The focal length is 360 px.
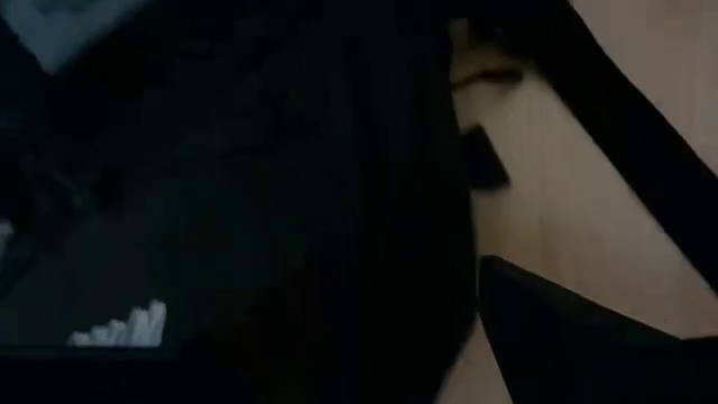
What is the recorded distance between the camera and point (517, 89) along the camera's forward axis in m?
0.183

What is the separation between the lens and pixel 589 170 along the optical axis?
0.165m

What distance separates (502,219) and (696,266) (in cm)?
7.6

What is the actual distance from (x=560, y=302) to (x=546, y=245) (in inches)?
4.33

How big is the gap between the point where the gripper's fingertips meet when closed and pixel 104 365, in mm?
83

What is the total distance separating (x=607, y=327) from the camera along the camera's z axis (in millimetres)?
60

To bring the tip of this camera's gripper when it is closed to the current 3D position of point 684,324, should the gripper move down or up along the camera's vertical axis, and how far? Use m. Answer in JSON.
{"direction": "down", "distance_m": 0.029}

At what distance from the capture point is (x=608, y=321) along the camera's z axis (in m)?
0.062

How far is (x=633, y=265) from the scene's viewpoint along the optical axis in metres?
0.153

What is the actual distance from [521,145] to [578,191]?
0.111 ft

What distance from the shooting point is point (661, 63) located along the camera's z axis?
0.514ft

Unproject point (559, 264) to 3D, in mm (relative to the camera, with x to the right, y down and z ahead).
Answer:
(90, 27, 165)

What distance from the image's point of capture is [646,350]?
4.7cm

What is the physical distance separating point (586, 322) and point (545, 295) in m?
0.011

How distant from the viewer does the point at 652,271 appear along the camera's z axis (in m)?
0.150

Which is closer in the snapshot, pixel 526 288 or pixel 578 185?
pixel 526 288

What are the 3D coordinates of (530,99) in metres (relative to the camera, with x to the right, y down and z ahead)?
(0.084, -0.053, 0.180)

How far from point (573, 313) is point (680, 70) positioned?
15.2 centimetres

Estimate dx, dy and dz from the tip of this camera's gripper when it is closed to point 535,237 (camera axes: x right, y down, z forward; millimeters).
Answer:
(72, -4, 62)

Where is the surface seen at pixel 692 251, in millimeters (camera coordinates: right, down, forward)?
(133, 19, 144)

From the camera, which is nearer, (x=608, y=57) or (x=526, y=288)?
(x=526, y=288)

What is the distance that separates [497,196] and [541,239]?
0.093ft

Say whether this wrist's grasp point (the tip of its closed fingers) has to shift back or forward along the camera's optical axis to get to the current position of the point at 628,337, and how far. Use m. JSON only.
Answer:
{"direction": "back", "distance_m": 0.053}

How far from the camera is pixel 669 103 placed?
15.4 centimetres

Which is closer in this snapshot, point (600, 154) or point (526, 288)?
point (526, 288)
